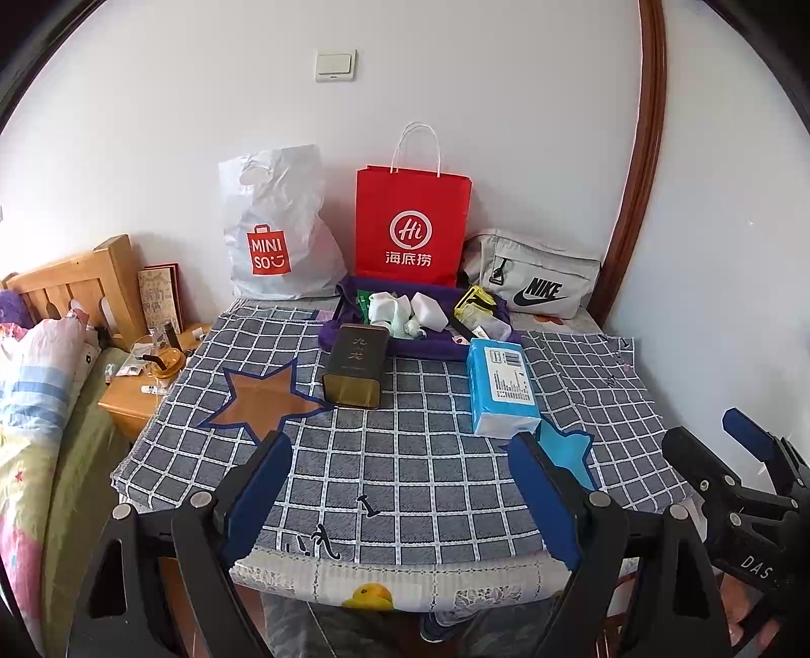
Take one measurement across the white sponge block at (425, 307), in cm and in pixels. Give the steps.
True size ~ 9.1 cm
Opposite edges: (416, 293), (440, 332)
Apparent size = sqrt((440 - 416)**2 + (332 - 293)**2) = 46 px
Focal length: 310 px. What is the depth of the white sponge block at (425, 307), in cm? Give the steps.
Depth = focal length * true size / apparent size = 310 * 9.1 / 46 = 61.3 cm
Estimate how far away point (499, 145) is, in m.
0.585
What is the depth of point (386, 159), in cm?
60.8
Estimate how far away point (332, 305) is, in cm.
63.8
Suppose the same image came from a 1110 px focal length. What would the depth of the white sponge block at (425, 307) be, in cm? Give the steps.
Depth = focal length * true size / apparent size = 1110 * 9.1 / 46 = 219.6 cm
